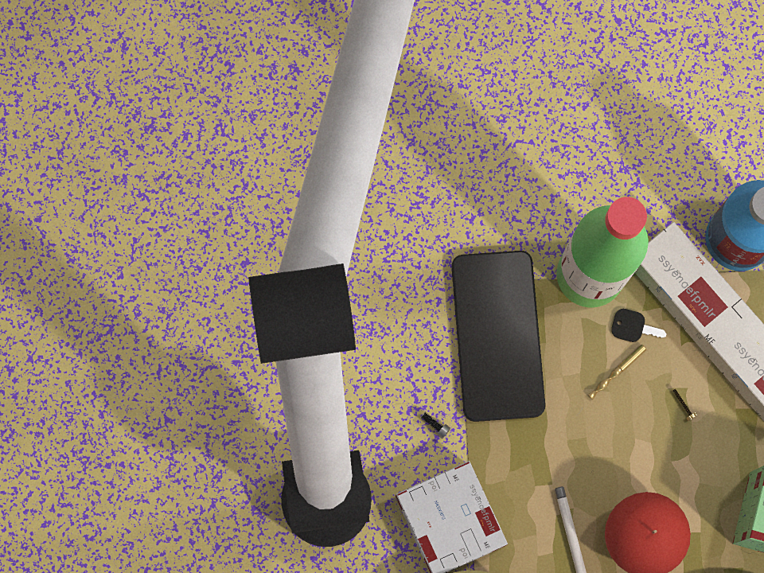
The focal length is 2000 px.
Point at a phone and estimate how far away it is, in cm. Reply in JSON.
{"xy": [498, 336], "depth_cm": 174.1}
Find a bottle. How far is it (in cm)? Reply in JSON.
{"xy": [603, 253], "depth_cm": 159.4}
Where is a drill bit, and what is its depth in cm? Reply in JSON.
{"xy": [619, 369], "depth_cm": 174.1}
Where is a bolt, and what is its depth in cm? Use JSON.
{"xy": [436, 425], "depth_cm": 172.7}
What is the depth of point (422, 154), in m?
1.780
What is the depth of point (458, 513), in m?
1.692
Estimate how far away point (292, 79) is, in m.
1.791
